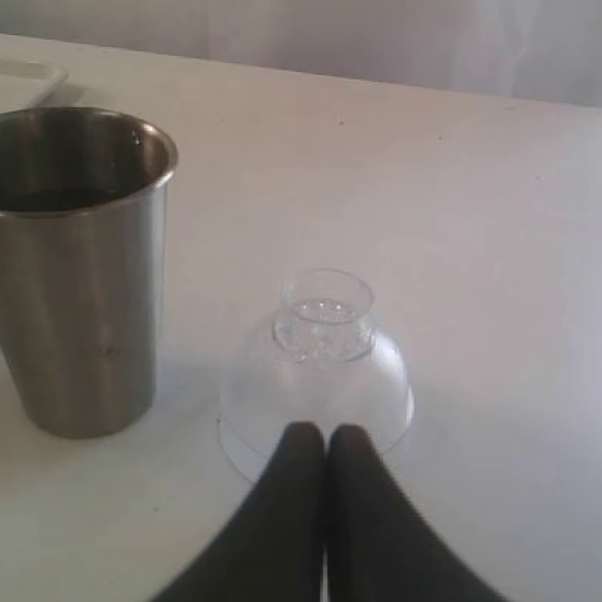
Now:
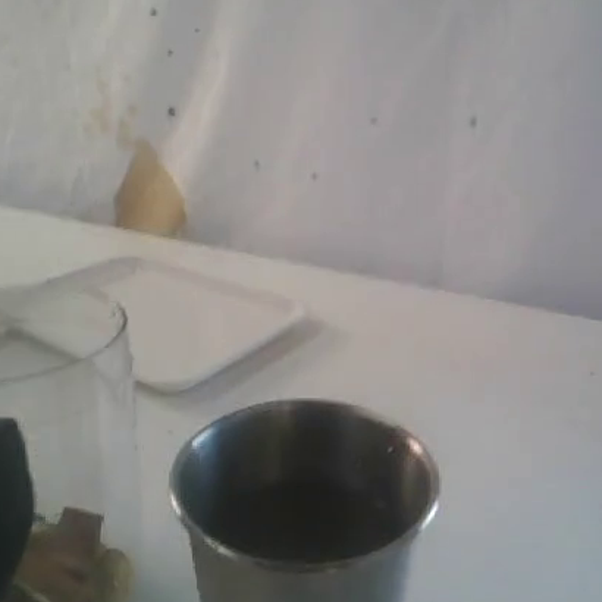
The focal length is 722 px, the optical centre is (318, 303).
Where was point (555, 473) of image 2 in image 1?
[308, 201]
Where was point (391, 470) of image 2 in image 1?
[138, 159]
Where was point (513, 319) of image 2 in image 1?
[275, 84]
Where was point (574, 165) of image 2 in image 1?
out of view
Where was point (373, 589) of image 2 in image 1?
[126, 237]
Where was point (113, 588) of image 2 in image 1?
out of view
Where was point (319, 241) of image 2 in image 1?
[74, 16]
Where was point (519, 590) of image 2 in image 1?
[275, 284]
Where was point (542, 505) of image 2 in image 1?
[296, 225]
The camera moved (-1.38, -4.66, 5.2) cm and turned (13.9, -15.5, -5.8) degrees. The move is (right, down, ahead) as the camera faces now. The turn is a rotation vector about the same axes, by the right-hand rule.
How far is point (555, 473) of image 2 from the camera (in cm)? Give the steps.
Match in image 1: (308, 201)
Lens distortion: small
With the camera's turn undone = (308, 201) rotated by (-13.9, 15.5, 5.8) degrees = (509, 387)
Disparity in y = 387 − 473 = -86 px
Pixels from centre = 387 − 303 = 84 px
Depth = (focal length × move down − pixels from centre × move ahead) ÷ disparity = (722 × (-4.66) − 84 × 5.2) ÷ (-86) = (-3364.52 − 436.8) ÷ (-86) = -3801.32 ÷ (-86) = 44.2 cm
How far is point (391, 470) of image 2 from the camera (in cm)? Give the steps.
Match in image 1: (138, 159)
Lens distortion: small
With the camera's turn undone = (138, 159) rotated by (-13.9, 15.5, 5.8) degrees = (345, 331)
Disparity in y = 331 − 470 = -139 px
Pixels from centre = 331 − 303 = 28 px
Depth = (focal length × move down − pixels from centre × move ahead) ÷ disparity = (722 × (-4.66) − 28 × 5.2) ÷ (-139) = (-3364.52 − 145.6) ÷ (-139) = -3510.12 ÷ (-139) = 25.3 cm
